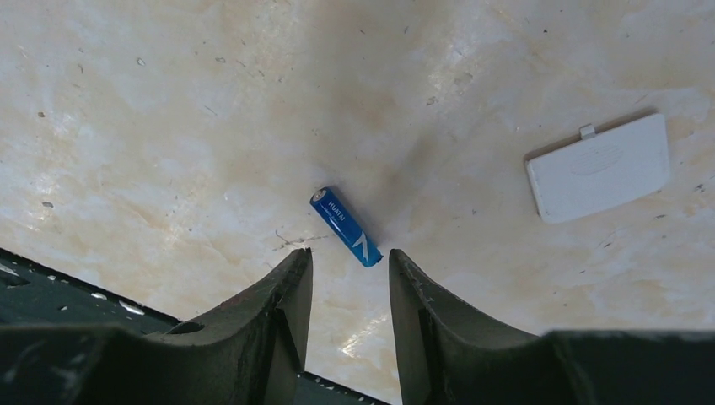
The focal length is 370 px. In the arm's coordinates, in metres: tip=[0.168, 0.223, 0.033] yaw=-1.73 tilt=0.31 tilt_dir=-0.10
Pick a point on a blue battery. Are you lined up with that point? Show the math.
Blue battery: at (326, 202)
Where the gripper would land: (349, 236)
Offset right in the picture ≈ -0.009 m
Offset up in the picture ≈ 0.015 m
Picture right, in the arm's axes = (cos(yaw), sin(yaw)) = (cos(-1.73), sin(-1.73)) = (-0.159, -0.987)
Picture up, in the arm's axes = (-sin(yaw), cos(yaw)) = (0.987, -0.159)
Move = offset right × picture right + offset up × picture up = -0.009 × (-0.159, -0.987) + 0.015 × (0.987, -0.159) = (0.016, 0.006) m
Target = tip + move = (0.168, 0.223) + (0.016, 0.006) = (0.184, 0.229) m
Distance to move = √(0.016² + 0.006²) = 0.017 m
Lined up (within 0.02 m)? 0.017 < 0.02, so yes
